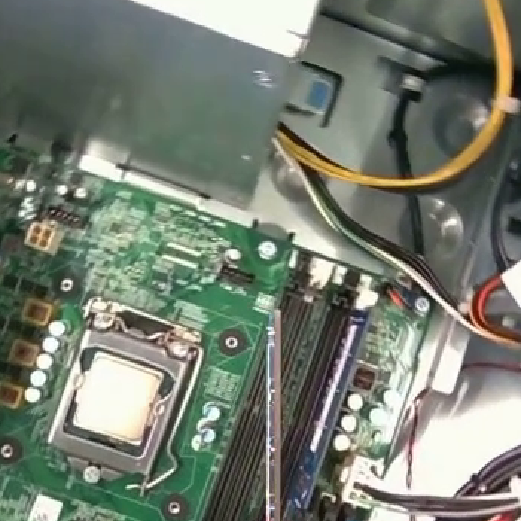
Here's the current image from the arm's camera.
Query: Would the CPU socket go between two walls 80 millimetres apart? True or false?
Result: True
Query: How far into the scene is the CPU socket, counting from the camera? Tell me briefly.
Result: Maybe 250 millimetres.
